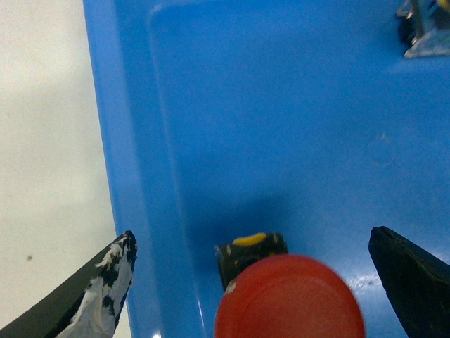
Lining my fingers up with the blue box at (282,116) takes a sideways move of 2 centimeters right.
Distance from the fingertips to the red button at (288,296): 4 centimeters.
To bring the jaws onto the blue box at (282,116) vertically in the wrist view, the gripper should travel 2 centimeters up.
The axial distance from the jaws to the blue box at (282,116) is 7 centimeters.
